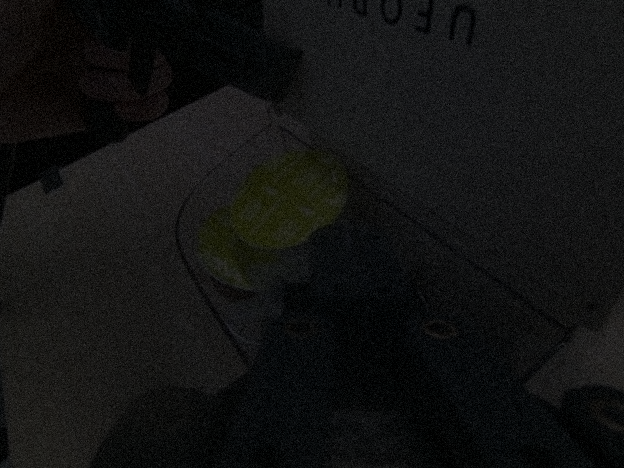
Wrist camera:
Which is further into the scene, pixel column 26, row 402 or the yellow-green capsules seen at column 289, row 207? Pixel column 26, row 402.
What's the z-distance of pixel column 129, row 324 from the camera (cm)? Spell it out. Twenty-nine centimetres.
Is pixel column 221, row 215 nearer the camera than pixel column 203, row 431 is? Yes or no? No.
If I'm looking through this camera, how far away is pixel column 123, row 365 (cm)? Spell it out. Twenty-seven centimetres.
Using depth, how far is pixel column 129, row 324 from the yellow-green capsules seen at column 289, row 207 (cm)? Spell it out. Eighteen centimetres.
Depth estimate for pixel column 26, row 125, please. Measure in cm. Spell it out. Twenty-two centimetres.
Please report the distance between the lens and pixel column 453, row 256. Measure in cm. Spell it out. Fourteen centimetres.
